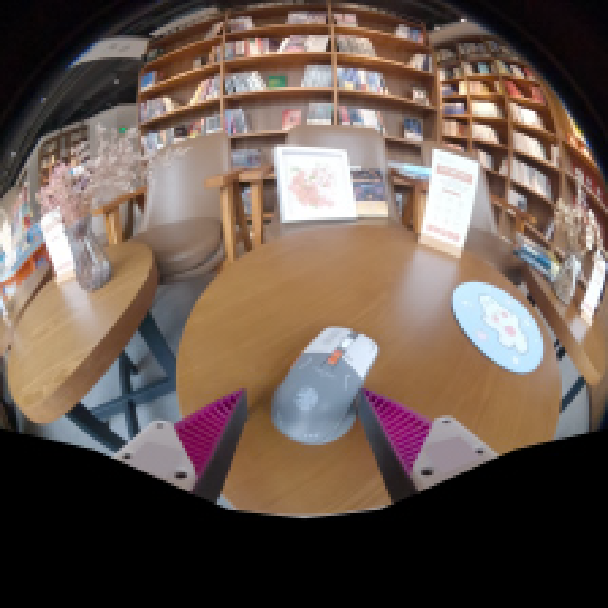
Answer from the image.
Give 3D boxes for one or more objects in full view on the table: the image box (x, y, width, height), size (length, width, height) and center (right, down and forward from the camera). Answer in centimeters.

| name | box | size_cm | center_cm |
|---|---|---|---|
| gray computer mouse | [271, 326, 106, 119] | [11.1, 6.5, 3.7] | [2.1, 6.8, 19.7] |

